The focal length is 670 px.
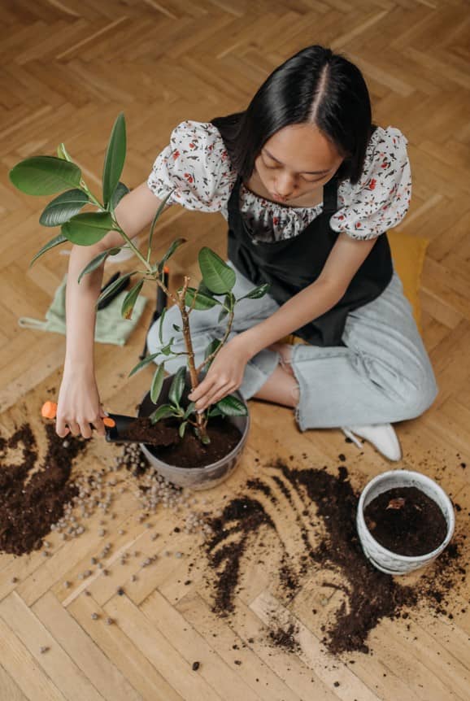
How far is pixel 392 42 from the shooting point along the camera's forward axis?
2.18 m

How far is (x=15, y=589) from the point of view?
126cm

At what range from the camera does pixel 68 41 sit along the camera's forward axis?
2232mm

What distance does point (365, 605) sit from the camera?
1.23 m

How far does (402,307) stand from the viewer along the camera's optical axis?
1.41 metres

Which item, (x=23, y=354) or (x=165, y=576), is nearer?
(x=165, y=576)

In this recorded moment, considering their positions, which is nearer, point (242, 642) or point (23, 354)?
point (242, 642)

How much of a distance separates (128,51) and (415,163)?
1022 millimetres

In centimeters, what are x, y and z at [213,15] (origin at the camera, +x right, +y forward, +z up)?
(-7, 230, 114)

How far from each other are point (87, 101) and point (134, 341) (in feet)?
2.99

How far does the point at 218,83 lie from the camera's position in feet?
6.86

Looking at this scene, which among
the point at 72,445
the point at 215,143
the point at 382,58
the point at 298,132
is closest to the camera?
the point at 298,132

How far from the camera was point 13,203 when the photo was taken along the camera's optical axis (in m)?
1.81

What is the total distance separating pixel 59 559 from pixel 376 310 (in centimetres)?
80

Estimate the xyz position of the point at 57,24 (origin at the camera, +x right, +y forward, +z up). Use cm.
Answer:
(-60, 229, 111)

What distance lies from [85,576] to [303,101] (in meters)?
0.93

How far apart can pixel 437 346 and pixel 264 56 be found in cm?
118

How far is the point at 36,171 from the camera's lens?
0.79 m

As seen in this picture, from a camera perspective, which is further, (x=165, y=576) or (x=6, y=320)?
(x=6, y=320)

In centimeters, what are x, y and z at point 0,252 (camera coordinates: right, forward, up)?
(-60, 172, 25)

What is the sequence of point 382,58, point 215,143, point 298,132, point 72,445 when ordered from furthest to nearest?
point 382,58, point 72,445, point 215,143, point 298,132

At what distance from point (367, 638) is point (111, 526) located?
523 millimetres

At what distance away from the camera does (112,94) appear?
2.08m
